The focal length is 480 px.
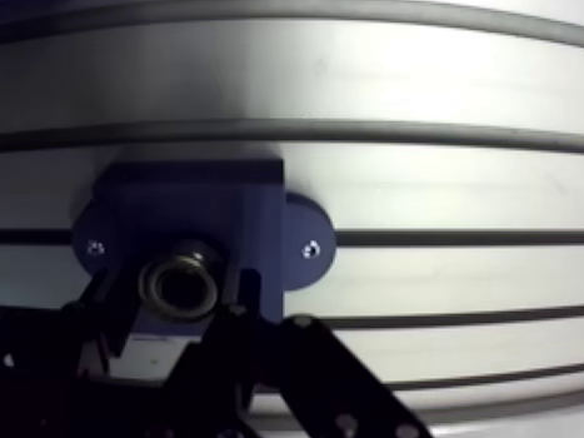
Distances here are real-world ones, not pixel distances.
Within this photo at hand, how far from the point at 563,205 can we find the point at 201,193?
0.560 ft

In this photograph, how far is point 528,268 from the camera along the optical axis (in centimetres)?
22.6

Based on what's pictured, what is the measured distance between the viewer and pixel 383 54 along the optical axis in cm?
17.7

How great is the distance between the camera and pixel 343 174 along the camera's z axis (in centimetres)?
20.1

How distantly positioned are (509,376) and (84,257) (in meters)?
0.26

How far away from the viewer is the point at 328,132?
0.649 ft

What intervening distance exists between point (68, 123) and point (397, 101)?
137 mm

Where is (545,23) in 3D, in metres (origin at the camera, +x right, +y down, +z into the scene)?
(0.112, -0.085, 0.175)

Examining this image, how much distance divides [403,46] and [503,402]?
232mm

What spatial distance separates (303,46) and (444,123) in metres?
0.07

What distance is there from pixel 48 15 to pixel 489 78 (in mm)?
185

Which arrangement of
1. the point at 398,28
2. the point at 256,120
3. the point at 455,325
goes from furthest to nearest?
the point at 455,325
the point at 256,120
the point at 398,28

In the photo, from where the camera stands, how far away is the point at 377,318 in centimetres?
24.4

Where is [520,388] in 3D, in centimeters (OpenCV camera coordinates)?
(15.0, 10.8, 27.2)

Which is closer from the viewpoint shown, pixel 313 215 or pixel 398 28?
pixel 398 28

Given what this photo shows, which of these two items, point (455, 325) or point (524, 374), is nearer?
point (455, 325)

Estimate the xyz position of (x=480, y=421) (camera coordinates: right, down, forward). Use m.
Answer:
(0.123, 0.128, 0.271)

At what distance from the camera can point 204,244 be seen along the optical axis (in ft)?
0.59

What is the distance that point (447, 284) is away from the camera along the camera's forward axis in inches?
9.01

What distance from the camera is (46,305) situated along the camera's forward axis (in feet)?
0.76

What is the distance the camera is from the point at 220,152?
0.20m

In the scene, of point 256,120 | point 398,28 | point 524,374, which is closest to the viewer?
point 398,28
